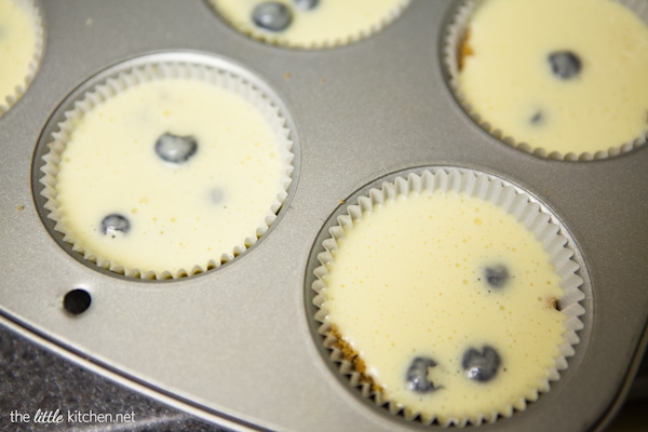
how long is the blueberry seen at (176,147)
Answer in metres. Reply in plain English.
I'd guess 0.011 m.

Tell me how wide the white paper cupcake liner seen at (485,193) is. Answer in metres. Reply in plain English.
Roughly 0.067 m.

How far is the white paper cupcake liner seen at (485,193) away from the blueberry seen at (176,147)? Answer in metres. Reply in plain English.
Roughly 0.083 m.

